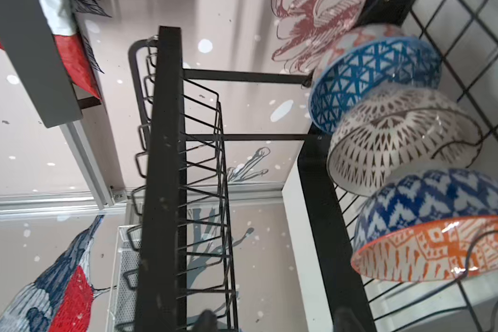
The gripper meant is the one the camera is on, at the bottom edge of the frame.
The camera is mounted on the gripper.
The gripper is lined up with the blue-flowered bowl @ (393, 59) once it moves 91 millimeters right and 35 millimeters up.
The fingertips would come level with the blue-flowered bowl @ (393, 59) after a forward move of 185 millimeters.
